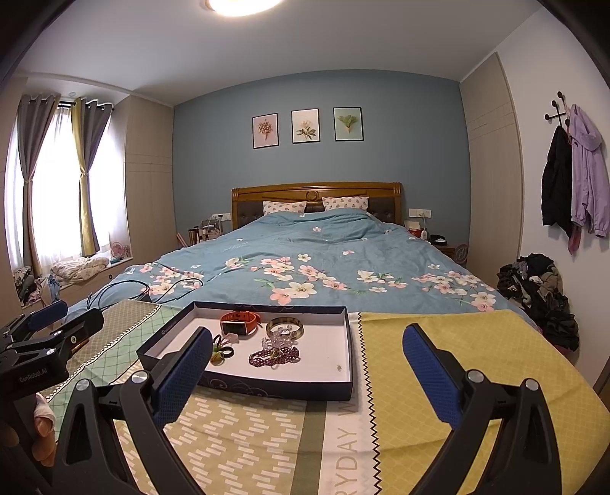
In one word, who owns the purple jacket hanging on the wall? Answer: Unknown
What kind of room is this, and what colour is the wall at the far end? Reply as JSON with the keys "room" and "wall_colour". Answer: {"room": "bedroom", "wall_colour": "blue-grey"}
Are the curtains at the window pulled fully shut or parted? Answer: The curtains are parted, letting daylight in between them.
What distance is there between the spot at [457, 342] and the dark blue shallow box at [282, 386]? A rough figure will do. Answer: About 28 cm apart.
